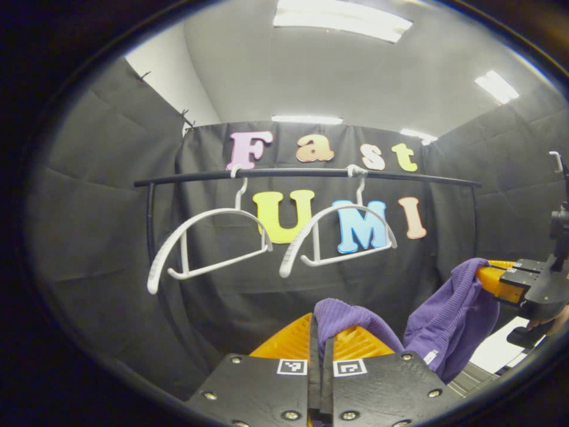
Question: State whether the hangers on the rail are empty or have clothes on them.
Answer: Empty.

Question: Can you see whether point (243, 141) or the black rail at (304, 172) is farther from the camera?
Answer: point (243, 141)

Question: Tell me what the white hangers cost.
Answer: Can't tell from the photo.

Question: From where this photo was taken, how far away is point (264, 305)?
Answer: 816 millimetres

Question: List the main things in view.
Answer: Hangers, rail, colourful letters, purple fabric, grippers, black curtains, ceiling lights.

